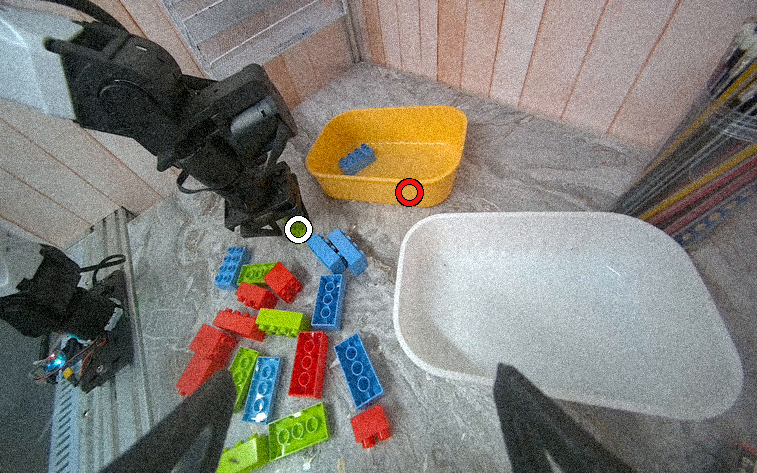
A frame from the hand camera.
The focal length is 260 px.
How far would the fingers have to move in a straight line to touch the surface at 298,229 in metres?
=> 0.36 metres.
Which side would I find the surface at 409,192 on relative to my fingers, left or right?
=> Right.
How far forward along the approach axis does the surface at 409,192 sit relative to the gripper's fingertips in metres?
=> 0.29 metres.
